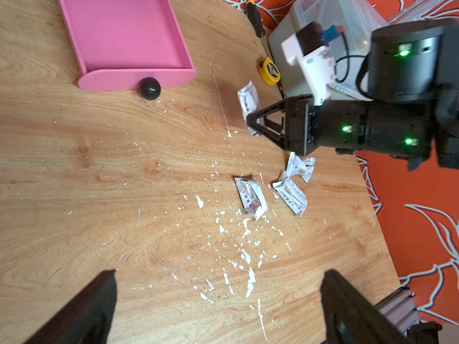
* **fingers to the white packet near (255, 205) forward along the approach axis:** 240 millimeters
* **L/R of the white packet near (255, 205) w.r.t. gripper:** right
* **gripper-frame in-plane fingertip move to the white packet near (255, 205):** 66 millimeters right, then 163 millimeters down
